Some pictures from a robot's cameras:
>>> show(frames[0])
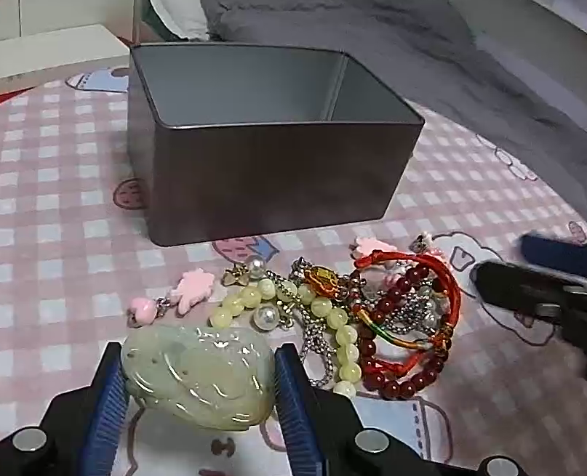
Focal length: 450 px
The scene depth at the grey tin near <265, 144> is 19.3 cm.
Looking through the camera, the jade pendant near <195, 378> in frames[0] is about 10.5 cm away.
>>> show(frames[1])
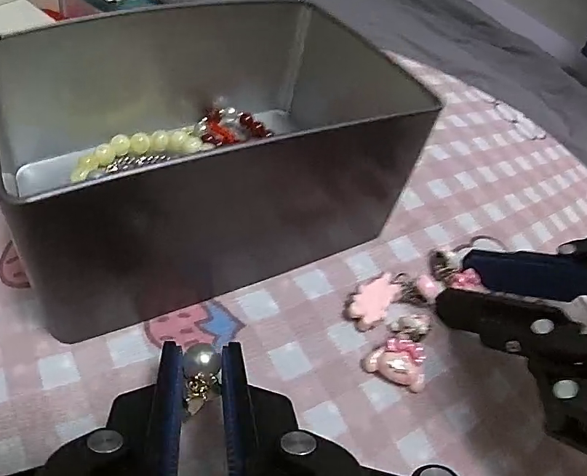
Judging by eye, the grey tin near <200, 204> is 11.4 cm from the camera.
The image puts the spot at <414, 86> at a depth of 15.6 cm.
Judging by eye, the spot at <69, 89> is 15.7 cm from the camera.
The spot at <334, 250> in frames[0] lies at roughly 24.0 cm from the camera.
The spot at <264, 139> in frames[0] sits 19.1 cm from the camera.
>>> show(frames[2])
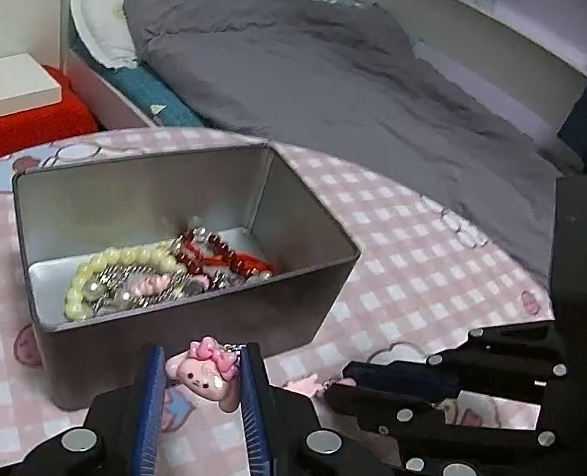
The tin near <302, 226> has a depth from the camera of 24.1 cm.
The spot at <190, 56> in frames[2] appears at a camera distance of 98.3 cm.
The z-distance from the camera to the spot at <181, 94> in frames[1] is 19.3 cm.
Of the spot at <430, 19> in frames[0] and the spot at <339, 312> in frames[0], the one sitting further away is the spot at <430, 19> in frames[0].
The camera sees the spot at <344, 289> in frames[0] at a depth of 20.8 cm.
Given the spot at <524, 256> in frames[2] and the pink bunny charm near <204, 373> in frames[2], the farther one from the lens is the spot at <524, 256> in frames[2].
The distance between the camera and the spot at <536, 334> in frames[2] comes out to 19.2 cm.
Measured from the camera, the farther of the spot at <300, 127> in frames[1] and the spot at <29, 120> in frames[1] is the spot at <300, 127> in frames[1].
